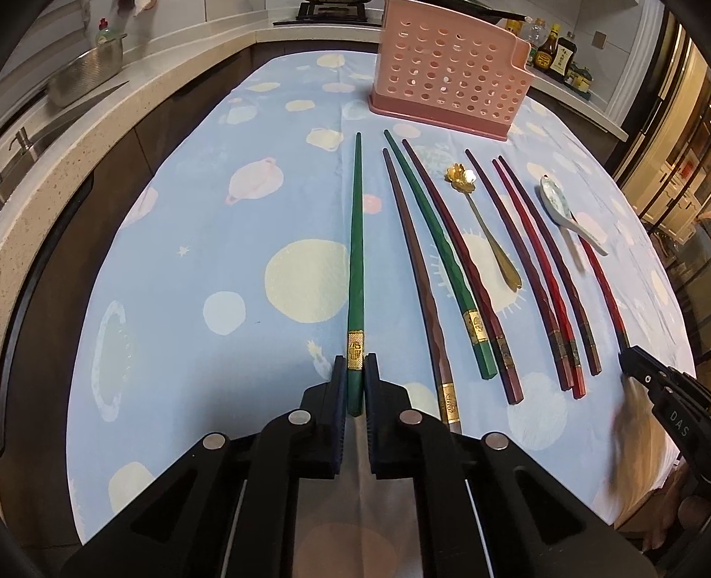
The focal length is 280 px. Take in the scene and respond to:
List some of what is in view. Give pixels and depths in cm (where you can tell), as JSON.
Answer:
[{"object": "speckled stone counter", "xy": [58, 145]}, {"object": "blue planet-print cloth", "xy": [181, 249], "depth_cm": 15.5}, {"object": "steel pot", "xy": [88, 74]}, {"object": "faucet", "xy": [22, 140]}]

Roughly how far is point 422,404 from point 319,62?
1.731 feet

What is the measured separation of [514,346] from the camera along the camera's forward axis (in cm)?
14.4

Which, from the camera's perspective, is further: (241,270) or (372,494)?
(241,270)

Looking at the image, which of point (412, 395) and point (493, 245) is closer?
point (412, 395)

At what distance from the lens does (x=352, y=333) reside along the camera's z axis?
136 millimetres

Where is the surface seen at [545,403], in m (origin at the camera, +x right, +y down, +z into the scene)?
(0.112, 0.067, 0.127)

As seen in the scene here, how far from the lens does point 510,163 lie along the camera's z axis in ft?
0.839

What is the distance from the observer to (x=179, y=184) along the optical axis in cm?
18.7

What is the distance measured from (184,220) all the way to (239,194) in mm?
44

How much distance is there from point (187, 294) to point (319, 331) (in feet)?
0.263

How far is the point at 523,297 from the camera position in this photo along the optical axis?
0.164 meters

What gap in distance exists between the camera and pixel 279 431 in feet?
0.220

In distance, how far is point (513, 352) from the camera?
5.58 inches

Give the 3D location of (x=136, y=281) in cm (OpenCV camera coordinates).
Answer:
(-14.0, -0.5, 13.9)

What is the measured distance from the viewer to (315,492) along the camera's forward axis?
0.098 metres

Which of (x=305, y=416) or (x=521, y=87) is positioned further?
(x=521, y=87)

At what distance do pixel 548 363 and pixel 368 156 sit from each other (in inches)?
8.21
